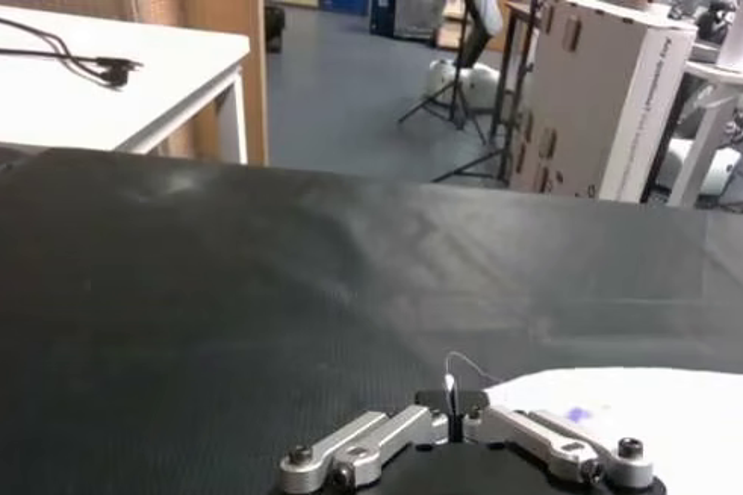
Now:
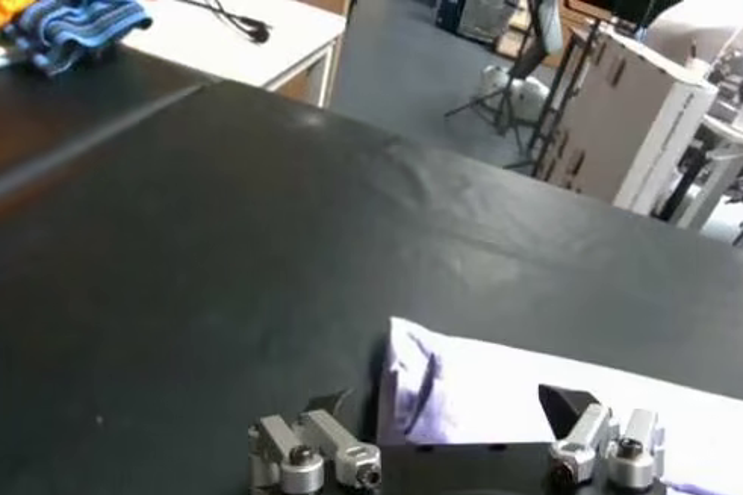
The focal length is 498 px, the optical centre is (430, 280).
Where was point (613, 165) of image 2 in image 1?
[593, 139]
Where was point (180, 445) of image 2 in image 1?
out of view
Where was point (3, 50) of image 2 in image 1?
out of view
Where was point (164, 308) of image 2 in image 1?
out of view
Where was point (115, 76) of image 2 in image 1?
out of view
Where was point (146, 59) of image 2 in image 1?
out of view
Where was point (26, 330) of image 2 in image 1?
out of view
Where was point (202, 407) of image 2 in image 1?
out of view
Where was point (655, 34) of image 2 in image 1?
out of view
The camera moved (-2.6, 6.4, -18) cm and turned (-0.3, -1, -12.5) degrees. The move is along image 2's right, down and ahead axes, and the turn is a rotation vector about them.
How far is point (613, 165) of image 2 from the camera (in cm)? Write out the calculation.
Match in image 1: (593, 139)
Lens distortion: small
Corrected for the turn = (593, 139) rotated by (0.3, 1, 12.5) degrees = (630, 175)
Shift in x = 630 − 613 = 17 px
Pixels from centre = 630 − 430 = 200 px
Depth = (focal length × move right − pixels from centre × move ahead) / shift = (498 × (-2.6) − 200 × (-18)) / 17 = (-1294.8 − (-3600)) / 17 = 2305.2 / 17 = 135.6 cm
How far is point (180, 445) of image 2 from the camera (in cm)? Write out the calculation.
Match in image 1: out of view, so can't triangulate
Estimated depth ≈ 22.2 cm
